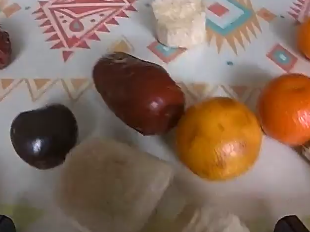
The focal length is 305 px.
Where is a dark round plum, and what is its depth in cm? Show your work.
Position in the image: (44, 135)
Edges: (37, 108), (54, 167)
Span in pixels = sqrt((54 - 37)**2 + (167 - 108)**2) = 61 px
True span ~ 2.5 cm
Depth = focal length * true span / span in pixels = 305 * 2.5 / 61 = 12.5 cm
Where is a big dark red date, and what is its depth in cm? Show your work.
Position in the image: (137, 93)
Edges: (115, 115), (162, 67)
Span in pixels = sqrt((162 - 115)**2 + (115 - 67)**2) = 67 px
True span ~ 2.8 cm
Depth = focal length * true span / span in pixels = 305 * 2.8 / 67 = 12.7 cm
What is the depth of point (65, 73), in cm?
16.2
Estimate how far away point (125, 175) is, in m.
0.093
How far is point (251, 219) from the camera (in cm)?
11.7
